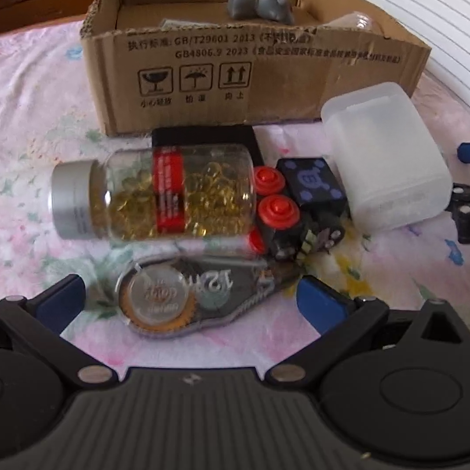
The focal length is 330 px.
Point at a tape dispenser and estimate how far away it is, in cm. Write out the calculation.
Pixel: (195, 294)
Opposite edges: (114, 296), (269, 296)
Size in the image = 269 - 114 = 155 px
Physical size ≈ 7.3 cm
Distance = focal length · physical size / size in the image = 330 · 7.3 / 155 = 15.5 cm
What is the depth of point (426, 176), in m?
0.141
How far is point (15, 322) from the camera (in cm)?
7.7
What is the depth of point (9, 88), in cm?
25.9
